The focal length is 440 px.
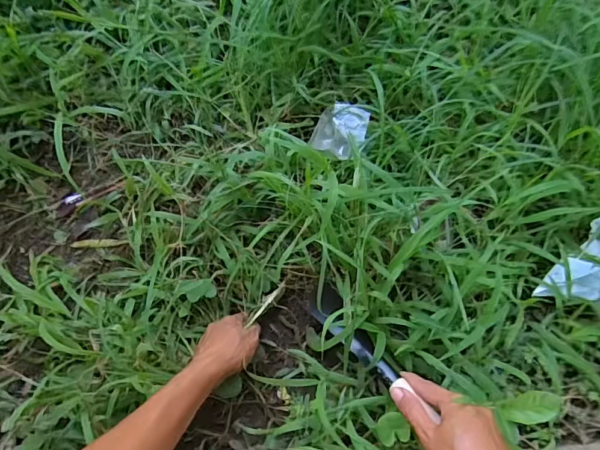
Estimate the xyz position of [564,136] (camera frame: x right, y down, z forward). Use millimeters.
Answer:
(328, -109, 540)

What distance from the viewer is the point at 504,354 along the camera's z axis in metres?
0.523

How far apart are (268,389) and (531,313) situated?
0.372m

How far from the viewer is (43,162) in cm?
68.7

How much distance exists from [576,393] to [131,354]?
51.8 cm

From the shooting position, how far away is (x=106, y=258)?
0.628 metres

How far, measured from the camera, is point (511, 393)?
19.28 inches

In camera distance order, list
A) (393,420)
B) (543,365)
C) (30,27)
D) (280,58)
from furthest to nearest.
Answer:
(30,27), (280,58), (543,365), (393,420)

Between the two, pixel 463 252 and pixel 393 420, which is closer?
pixel 393 420

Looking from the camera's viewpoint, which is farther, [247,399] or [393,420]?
[247,399]

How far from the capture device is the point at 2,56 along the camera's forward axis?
0.590 metres

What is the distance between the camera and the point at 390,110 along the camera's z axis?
2.215 ft

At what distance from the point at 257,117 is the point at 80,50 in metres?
0.283

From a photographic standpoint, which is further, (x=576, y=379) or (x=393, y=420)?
(x=576, y=379)

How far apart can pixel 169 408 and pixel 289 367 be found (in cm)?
22.1

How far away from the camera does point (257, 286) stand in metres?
0.543

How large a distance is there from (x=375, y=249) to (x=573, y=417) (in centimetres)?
29.9

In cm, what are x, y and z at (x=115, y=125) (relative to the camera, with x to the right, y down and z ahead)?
(-29.4, -15.8, 69.3)

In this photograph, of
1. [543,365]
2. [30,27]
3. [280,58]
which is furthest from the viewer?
[30,27]

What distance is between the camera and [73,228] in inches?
24.83

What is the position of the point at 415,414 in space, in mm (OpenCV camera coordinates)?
(106, 174, 401)

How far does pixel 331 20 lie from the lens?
0.640 meters

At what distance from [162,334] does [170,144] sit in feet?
0.977
